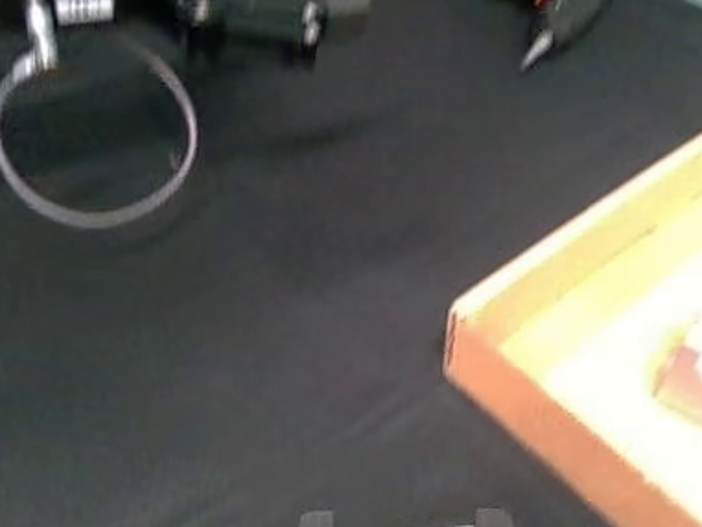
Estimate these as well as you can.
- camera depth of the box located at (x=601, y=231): 0.303 m.
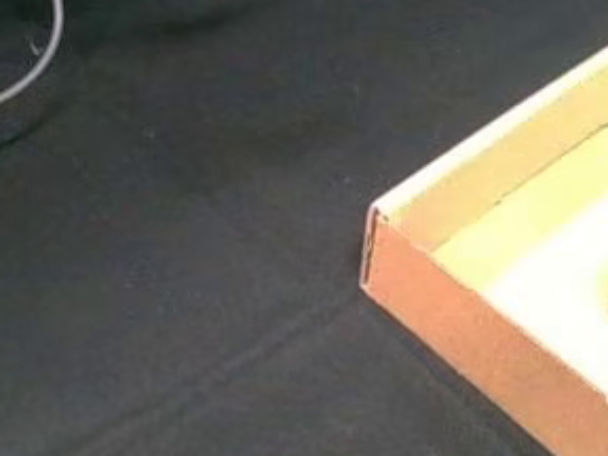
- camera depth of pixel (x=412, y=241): 0.251 m.
